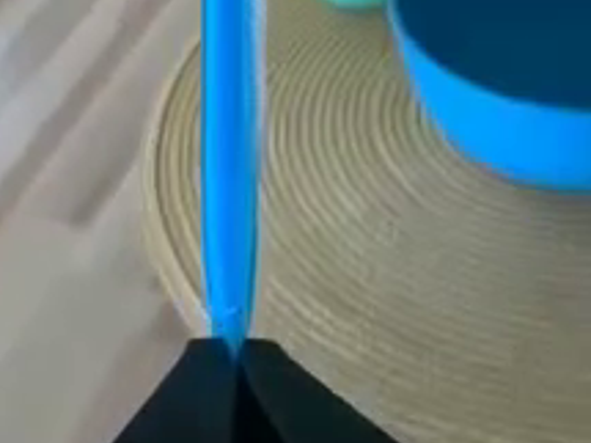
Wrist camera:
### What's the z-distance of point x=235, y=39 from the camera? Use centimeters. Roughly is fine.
Estimated at 11 centimeters.

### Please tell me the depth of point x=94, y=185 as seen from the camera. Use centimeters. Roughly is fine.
About 41 centimeters.

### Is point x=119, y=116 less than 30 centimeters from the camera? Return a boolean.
false

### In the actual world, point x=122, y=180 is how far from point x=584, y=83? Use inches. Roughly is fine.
approx 8 inches

